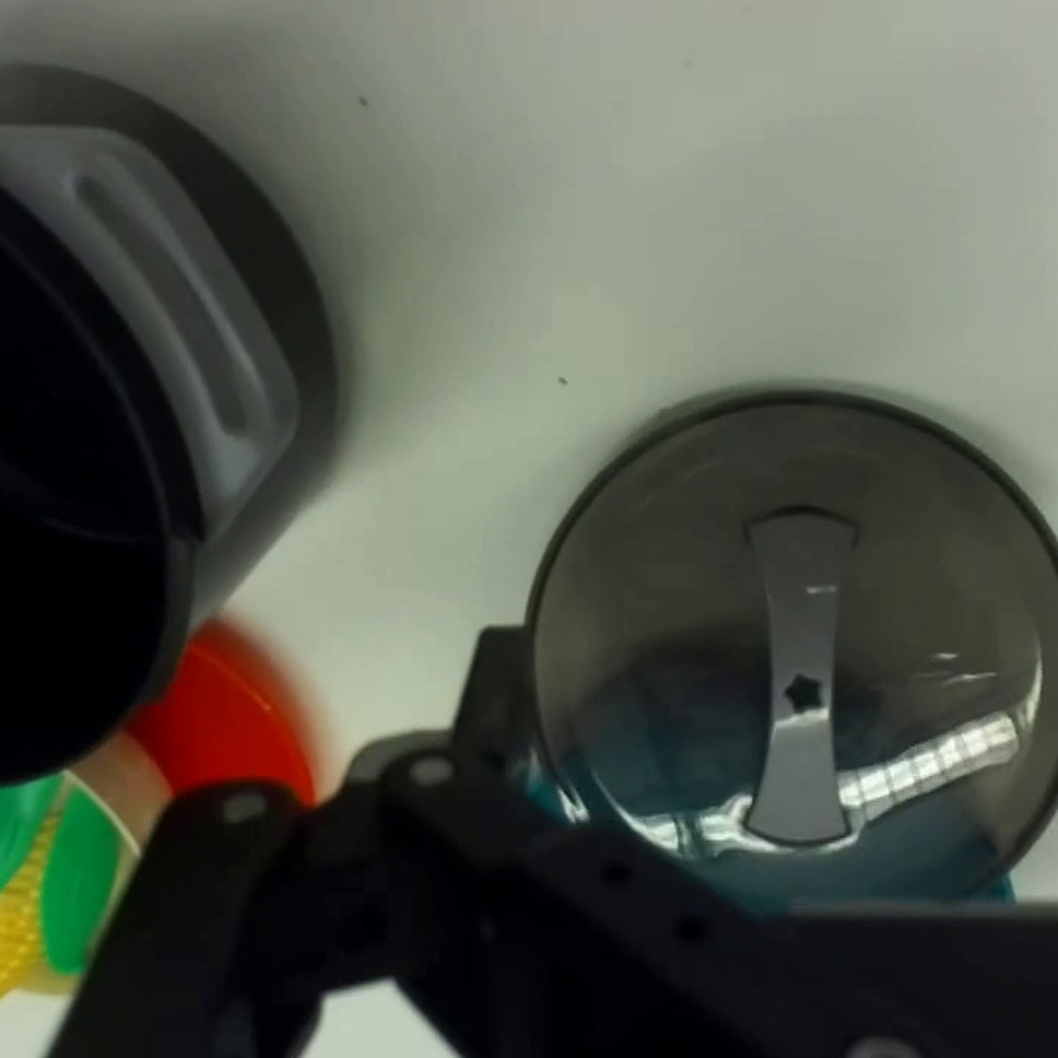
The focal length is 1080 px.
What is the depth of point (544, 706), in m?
0.245
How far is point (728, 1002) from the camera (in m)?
0.076
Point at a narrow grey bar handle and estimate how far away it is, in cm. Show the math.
Location: (801, 634)
Opposite edges: (800, 844), (801, 510)
Apparent size = sqrt((801 - 800)^2 + (844 - 510)^2) = 334 px
Physical size: about 7.2 cm
Distance = focal length * physical size / apparent size = 1080 * 7.2 / 334 = 23.3 cm
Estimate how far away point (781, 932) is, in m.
0.087
